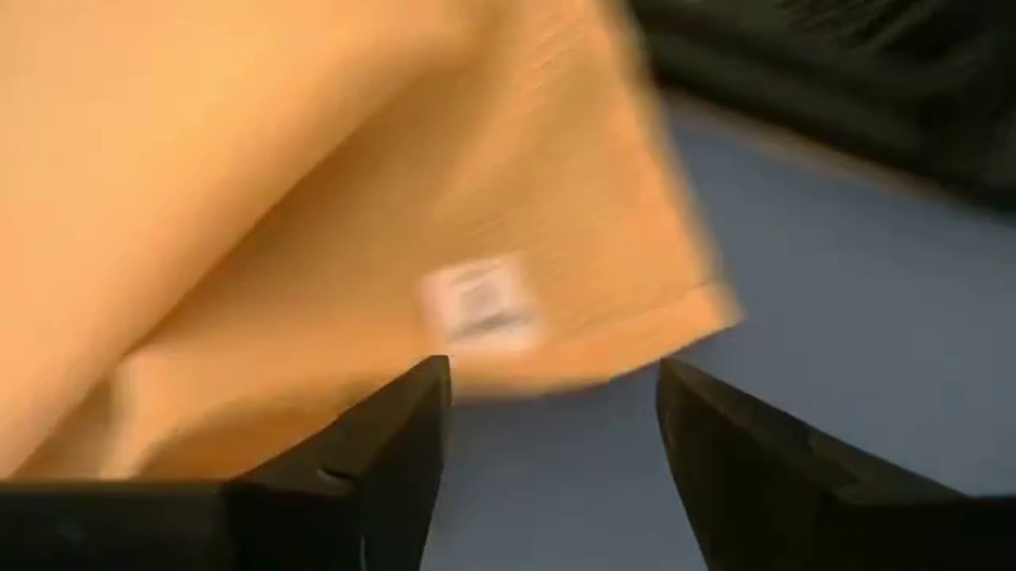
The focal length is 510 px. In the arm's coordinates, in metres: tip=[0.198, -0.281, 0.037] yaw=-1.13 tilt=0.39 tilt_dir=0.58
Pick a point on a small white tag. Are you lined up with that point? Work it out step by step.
Small white tag: at (481, 311)
Where the gripper would land: (556, 362)
Gap right in the image ≈ -0.020 m
Gap up in the image ≈ 0.013 m
Image right, in the arm's axes = (cos(yaw), sin(yaw)) = (cos(-1.13), sin(-1.13)) = (0.427, -0.904)
Image up, in the arm's axes = (-sin(yaw), cos(yaw)) = (0.904, 0.427)
Move = gap right * image right + gap up * image up = -0.020 * (0.427, -0.904) + 0.013 * (0.904, 0.427) = (0.003, 0.024) m
Goal = tip + move = (0.198, -0.281) + (0.003, 0.024) = (0.201, -0.257) m
Distance to move = sqrt(0.003^2 + 0.024^2) = 0.024 m
Lined up (within 0.02 m)? 0.024 >= 0.02, so no
